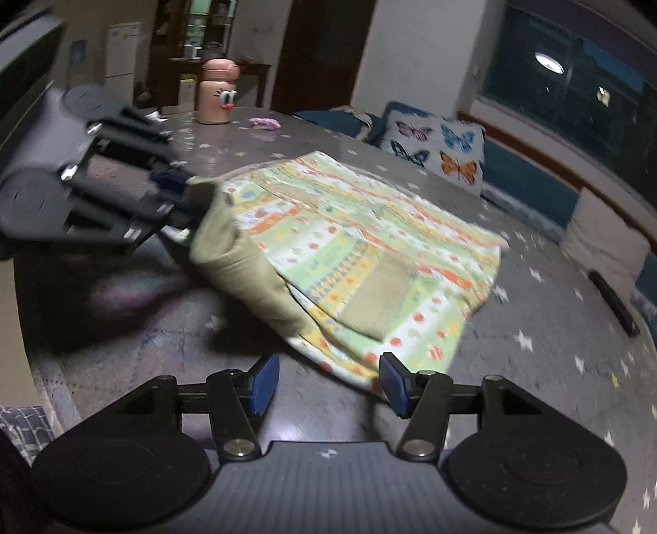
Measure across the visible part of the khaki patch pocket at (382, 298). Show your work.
Real span ≈ 3.7 cm
Opposite edges: (360, 285), (401, 310)
Span in pixels = sqrt((401 - 360)^2 + (310 - 285)^2) = 48 px
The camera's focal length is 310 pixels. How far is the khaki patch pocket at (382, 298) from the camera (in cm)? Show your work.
Depth = focal length * real span / span in pixels = 310 * 3.7 / 48 = 23.9 cm
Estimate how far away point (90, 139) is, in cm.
12.3
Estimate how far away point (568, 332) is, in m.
0.272
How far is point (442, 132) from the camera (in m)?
1.481
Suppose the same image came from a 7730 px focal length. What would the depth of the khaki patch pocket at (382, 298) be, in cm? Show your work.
Depth = focal length * real span / span in pixels = 7730 * 3.7 / 48 = 595.9 cm
